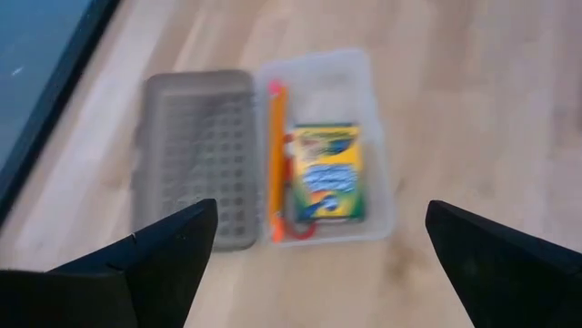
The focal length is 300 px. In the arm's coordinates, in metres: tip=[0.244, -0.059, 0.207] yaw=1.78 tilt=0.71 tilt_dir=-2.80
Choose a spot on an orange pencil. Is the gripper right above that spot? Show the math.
Orange pencil: pixel (277, 155)
Spot straight below the gripper: (328, 256)
Offset right in the image ~ -0.053 m
Offset up in the image ~ 0.108 m
Image right, in the arm's axes = (cos(yaw), sin(yaw)) = (cos(1.78), sin(1.78)) = (-0.208, 0.978)
Image up, in the arm's axes = (-sin(yaw), cos(yaw)) = (-0.978, -0.208)
Move = offset right * image right + offset up * image up = -0.053 * (-0.208, 0.978) + 0.108 * (-0.978, -0.208) = (-0.095, -0.074) m
Goal = tip + move = (0.244, -0.059) + (-0.095, -0.074) = (0.149, -0.133) m
Distance to move = sqrt((-0.095)**2 + (-0.074)**2) = 0.120 m
Lined up (within 0.02 m)? 0.120 >= 0.02, so no
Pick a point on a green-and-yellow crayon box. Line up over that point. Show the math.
Green-and-yellow crayon box: pixel (329, 173)
Spot straight below the gripper: (328, 256)
Offset right in the image ~ 0.005 m
Offset up in the image ~ 0.078 m
Image right, in the arm's axes = (cos(yaw), sin(yaw)) = (cos(1.78), sin(1.78)) = (-0.208, 0.978)
Image up, in the arm's axes = (-sin(yaw), cos(yaw)) = (-0.978, -0.208)
Move = offset right * image right + offset up * image up = 0.005 * (-0.208, 0.978) + 0.078 * (-0.978, -0.208) = (-0.077, -0.011) m
Goal = tip + move = (0.244, -0.059) + (-0.077, -0.011) = (0.167, -0.070) m
Distance to move = sqrt((-0.077)**2 + (-0.011)**2) = 0.078 m
Lined up already (within 0.02 m)? 0.078 >= 0.02, so no
